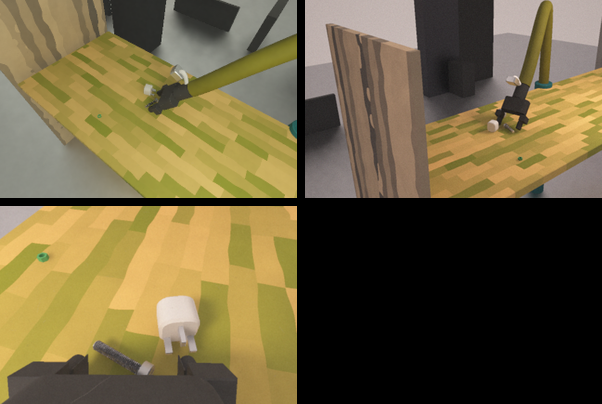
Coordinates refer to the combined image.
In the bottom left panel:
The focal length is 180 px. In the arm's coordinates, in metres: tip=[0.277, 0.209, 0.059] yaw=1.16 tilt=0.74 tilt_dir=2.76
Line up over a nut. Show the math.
Nut: pixel (43, 257)
Spot straight below the gripper: (133, 367)
Offset right in the image: about -0.138 m
Offset up in the image: about 0.156 m
Image right, in the arm's axes = (cos(yaw), sin(yaw)) = (cos(1.16), sin(1.16)) = (0.399, 0.917)
Image up, in the arm's axes = (-sin(yaw), cos(yaw)) = (-0.917, 0.399)
Move = offset right * image right + offset up * image up = -0.138 * (0.399, 0.917) + 0.156 * (-0.917, 0.399) = (-0.198, -0.064) m
New position = tip + move = (0.277, 0.209) + (-0.198, -0.064) = (0.079, 0.145) m
Length of the move = sqrt((-0.198)^2 + (-0.064)^2) = 0.208 m
Lined up before the move (within 0.02 m)? 0.208 >= 0.02, so no
